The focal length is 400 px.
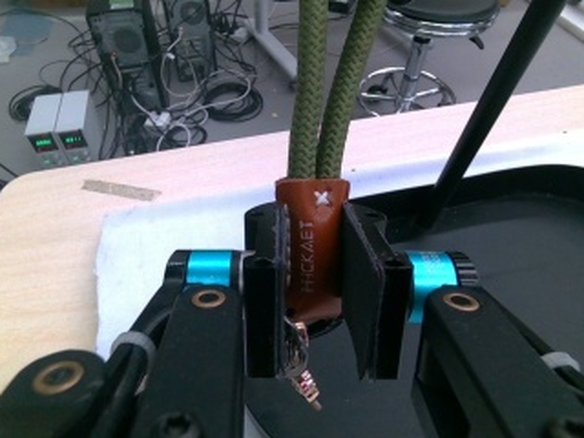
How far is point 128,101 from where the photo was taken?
4.607 feet

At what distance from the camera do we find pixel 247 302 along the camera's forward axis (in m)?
0.08

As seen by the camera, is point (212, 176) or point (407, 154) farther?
point (407, 154)

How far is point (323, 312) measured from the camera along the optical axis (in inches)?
4.13

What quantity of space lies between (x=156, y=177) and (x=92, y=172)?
0.06 metres

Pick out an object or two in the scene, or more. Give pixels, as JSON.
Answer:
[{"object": "cord", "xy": [342, 92]}]

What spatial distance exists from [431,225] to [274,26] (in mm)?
1894

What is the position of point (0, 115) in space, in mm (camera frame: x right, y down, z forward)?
(-1180, -418, 1540)

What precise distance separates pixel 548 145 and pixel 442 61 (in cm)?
161.3

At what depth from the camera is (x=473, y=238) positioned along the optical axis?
278 millimetres

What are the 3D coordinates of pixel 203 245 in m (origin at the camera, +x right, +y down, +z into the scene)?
(-0.061, 0.018, 0.268)

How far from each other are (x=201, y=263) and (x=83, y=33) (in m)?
2.34

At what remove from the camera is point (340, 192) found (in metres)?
0.10

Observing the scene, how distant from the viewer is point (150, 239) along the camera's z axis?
0.27 metres

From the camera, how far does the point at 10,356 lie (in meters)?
0.23

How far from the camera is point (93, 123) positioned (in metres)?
1.30

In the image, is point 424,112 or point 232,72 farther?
point 232,72

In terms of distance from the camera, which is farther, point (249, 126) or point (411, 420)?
point (249, 126)
